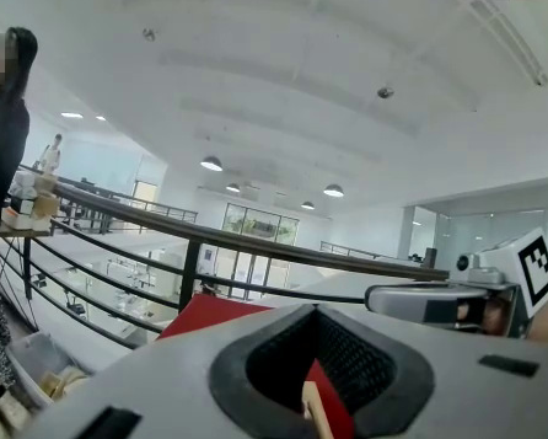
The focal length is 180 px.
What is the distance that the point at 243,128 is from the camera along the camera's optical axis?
4727 millimetres

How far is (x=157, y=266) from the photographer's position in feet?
3.057

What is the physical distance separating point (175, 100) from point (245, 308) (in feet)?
17.998

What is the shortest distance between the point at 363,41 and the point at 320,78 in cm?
106.0

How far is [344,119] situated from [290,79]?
4.782 ft

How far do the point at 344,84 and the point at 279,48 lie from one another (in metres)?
1.281

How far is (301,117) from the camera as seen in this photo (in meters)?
3.928

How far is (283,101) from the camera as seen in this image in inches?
141.28

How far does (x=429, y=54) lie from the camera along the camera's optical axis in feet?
4.658

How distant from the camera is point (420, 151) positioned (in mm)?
3153

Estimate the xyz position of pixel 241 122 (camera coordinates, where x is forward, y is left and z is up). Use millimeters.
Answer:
(4495, 908, 2476)

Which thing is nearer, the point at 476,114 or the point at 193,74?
the point at 476,114

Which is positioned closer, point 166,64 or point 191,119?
point 166,64

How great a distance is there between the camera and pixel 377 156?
4343mm

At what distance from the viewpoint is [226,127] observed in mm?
4796

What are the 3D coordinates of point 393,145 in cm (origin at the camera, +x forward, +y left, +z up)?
(368.7, -285.1, 181.7)

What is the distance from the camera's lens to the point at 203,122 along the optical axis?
4.788 meters

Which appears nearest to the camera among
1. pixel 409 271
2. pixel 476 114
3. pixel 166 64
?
pixel 409 271

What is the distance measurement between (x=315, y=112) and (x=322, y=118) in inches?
9.34

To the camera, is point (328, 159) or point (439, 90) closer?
point (439, 90)

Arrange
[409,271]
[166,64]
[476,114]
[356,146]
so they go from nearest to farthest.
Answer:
[409,271] → [476,114] → [166,64] → [356,146]

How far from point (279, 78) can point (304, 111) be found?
3.094 ft

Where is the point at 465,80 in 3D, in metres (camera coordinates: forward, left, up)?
(1.419, -2.746, 2.133)
